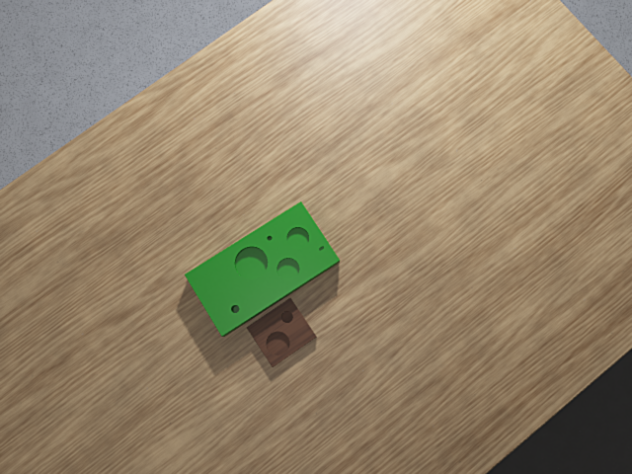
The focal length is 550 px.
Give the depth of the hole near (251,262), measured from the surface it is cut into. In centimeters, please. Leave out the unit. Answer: 0.9
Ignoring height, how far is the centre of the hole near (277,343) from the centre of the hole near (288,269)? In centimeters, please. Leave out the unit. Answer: 10.4
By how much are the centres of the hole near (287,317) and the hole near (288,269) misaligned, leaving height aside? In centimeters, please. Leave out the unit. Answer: 6.7
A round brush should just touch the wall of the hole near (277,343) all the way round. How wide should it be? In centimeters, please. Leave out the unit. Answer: 3.4
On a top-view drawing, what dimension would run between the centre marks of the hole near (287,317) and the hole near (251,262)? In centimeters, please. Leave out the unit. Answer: 9.1
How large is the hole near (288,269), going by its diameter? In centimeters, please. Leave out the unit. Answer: 3.2
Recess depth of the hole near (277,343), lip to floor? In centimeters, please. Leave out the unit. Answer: 0.6
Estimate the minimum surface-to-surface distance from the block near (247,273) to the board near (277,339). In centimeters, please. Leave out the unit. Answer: 0.5
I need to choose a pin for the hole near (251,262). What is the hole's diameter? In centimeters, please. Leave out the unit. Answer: 4.7
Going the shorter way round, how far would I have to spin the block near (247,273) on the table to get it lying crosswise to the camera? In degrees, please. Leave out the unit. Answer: 33
